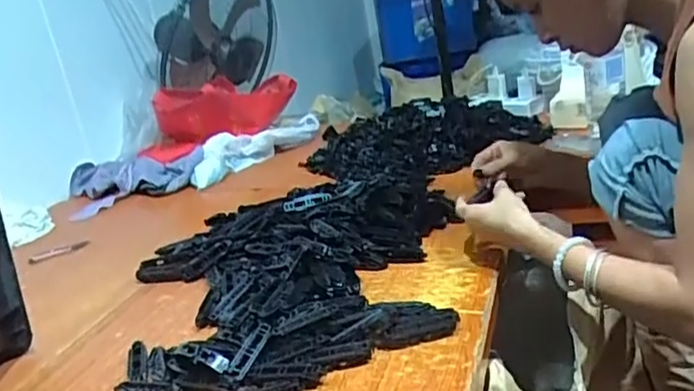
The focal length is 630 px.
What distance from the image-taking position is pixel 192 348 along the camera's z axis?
0.628 meters

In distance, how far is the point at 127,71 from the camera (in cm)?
154.5

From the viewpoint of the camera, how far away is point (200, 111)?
139.0 cm

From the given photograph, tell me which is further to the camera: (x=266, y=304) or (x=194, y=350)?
(x=266, y=304)

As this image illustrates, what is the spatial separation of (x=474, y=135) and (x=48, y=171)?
1029mm

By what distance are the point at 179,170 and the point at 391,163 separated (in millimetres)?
468

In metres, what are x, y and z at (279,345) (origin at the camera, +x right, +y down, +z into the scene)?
(-0.069, 0.154, 0.640)

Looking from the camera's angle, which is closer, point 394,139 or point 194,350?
point 194,350

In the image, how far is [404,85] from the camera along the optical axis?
2.698m

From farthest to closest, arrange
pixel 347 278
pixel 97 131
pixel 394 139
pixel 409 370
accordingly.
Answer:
pixel 97 131 > pixel 394 139 > pixel 347 278 > pixel 409 370

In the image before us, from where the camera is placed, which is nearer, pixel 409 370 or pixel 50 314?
pixel 409 370

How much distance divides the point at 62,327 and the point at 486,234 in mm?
551

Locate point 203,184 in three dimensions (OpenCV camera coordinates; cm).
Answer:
(-29.0, -2.2, 126.3)

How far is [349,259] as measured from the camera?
779mm

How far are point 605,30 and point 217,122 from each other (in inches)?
37.76

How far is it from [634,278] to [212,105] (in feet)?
3.339

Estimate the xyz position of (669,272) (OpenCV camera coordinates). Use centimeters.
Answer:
(29.5, 7.1, 57.1)

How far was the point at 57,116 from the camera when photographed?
4.743ft

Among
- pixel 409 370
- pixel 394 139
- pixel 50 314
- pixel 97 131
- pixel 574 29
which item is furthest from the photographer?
pixel 97 131

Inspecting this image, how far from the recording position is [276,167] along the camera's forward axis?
53.34 inches

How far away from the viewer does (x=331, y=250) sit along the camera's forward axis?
0.781m

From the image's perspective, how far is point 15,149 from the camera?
1501 mm

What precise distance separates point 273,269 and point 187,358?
0.615 ft
